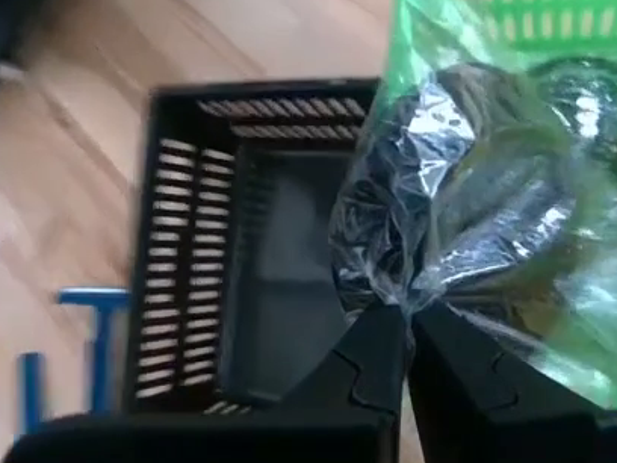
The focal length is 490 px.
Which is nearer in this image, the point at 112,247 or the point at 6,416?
the point at 112,247

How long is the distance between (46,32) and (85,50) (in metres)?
0.040

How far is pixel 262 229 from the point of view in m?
0.252

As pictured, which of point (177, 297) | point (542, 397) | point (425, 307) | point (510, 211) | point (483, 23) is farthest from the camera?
point (177, 297)

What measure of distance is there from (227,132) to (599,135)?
6.35 inches

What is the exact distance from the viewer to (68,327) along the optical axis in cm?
31.0

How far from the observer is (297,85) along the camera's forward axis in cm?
18.6

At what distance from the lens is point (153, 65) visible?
0.954ft

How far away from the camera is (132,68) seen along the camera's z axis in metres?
0.298

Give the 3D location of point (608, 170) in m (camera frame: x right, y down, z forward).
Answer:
(0.105, -0.021, 0.161)

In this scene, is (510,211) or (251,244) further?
(251,244)

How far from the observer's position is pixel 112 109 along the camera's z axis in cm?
30.4

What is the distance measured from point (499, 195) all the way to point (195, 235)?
16.0 centimetres

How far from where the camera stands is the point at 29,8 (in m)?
0.328

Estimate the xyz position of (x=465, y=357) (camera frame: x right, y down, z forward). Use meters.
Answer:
(0.023, 0.019, 0.070)

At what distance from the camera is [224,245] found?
0.833ft

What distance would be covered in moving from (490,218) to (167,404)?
0.181 meters

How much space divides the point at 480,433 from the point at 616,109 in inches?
5.99

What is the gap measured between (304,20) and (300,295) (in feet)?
0.451

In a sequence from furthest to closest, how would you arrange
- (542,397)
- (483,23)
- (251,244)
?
(251,244) → (483,23) → (542,397)

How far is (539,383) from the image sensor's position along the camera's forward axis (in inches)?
2.44

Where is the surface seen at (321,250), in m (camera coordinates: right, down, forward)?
(0.007, 0.009, 0.236)

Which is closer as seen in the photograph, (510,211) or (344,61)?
(510,211)
